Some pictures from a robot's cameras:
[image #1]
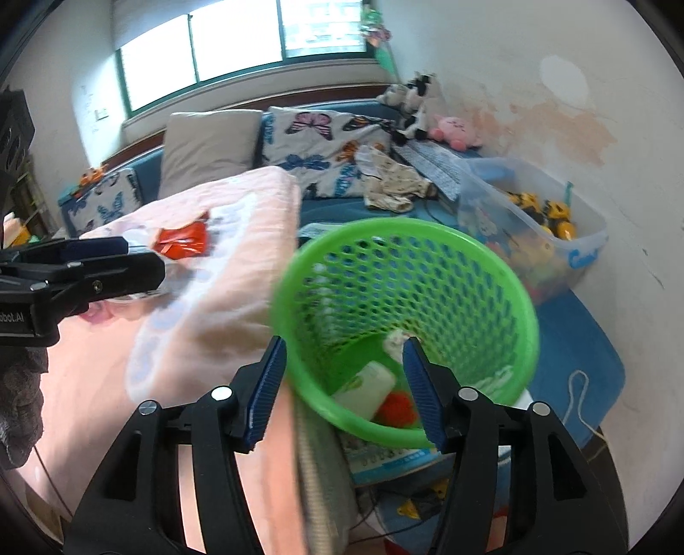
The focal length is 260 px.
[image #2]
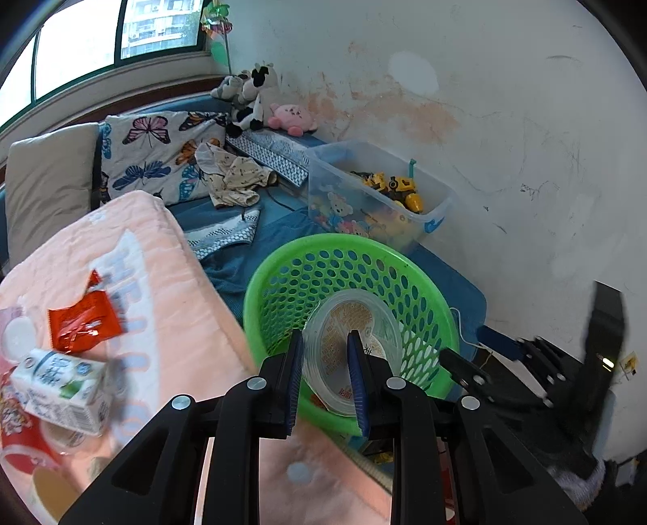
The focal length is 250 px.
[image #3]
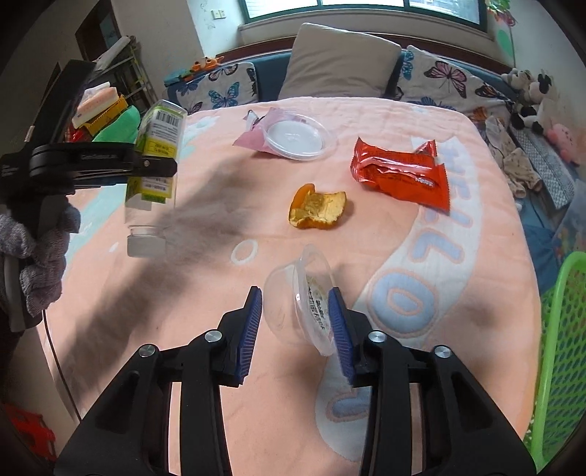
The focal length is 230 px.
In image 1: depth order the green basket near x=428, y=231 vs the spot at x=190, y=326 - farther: The green basket near x=428, y=231.
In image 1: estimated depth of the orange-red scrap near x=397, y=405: 31.6 cm.
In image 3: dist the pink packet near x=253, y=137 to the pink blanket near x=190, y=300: 21.0 cm.
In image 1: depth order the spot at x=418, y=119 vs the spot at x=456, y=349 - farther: The spot at x=418, y=119.
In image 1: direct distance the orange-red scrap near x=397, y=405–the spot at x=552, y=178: 78.6 cm.
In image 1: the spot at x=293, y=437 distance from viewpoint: 16.4 cm.
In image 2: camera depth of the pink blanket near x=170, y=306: 24.3 cm.
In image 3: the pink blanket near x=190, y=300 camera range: 18.0 cm.
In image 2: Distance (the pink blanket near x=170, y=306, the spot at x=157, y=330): 3.3 cm.
